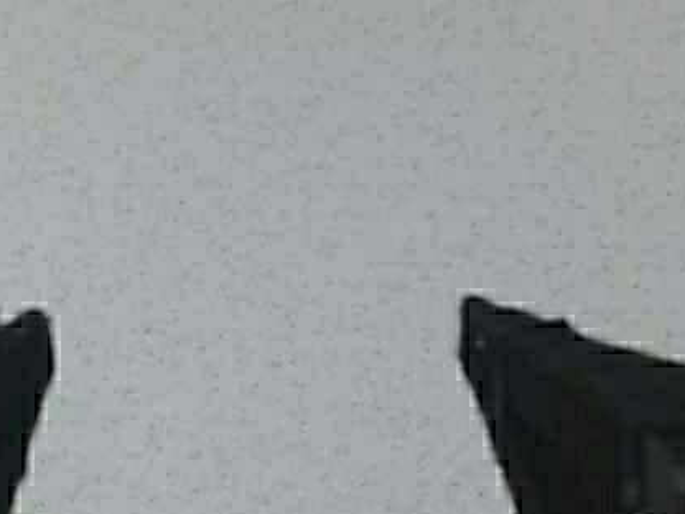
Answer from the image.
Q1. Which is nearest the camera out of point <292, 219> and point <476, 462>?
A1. point <476, 462>

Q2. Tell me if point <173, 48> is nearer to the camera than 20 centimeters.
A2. no

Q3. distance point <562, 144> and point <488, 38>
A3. 7.4 centimeters

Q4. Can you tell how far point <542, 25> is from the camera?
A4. 54.0 centimeters

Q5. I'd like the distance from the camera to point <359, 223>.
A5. 47.2 centimeters

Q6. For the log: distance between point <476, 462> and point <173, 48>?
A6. 25.9 centimeters

